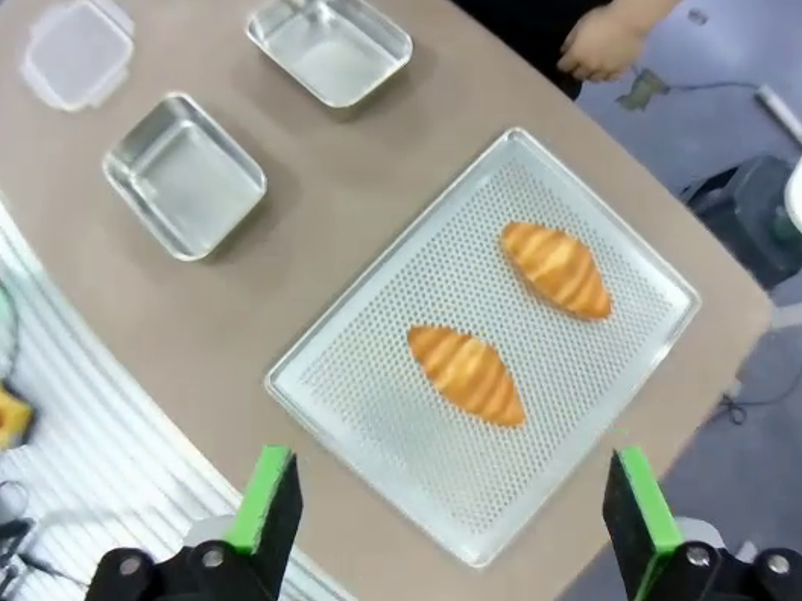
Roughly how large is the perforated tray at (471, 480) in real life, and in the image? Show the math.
True size: about 40.8 cm
Edge pixels: (367, 480), (613, 214)
Size in pixels = sqrt((613 - 367)^2 + (480 - 214)^2) = 362 px
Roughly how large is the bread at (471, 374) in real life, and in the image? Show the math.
True size: about 12.4 cm
Edge pixels: (409, 344), (518, 398)
Size in pixels = sqrt((518 - 409)^2 + (398 - 344)^2) = 122 px
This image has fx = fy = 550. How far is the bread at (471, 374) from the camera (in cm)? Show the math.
Distance = focal length * true size / size in pixels = 550 * 12.4 / 122 = 55.9 cm
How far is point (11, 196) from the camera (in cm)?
54.4
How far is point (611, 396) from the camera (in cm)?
59.0
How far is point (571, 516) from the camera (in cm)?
56.9
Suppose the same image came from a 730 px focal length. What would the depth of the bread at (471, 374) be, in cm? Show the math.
Distance = focal length * true size / size in pixels = 730 * 12.4 / 122 = 74.2 cm
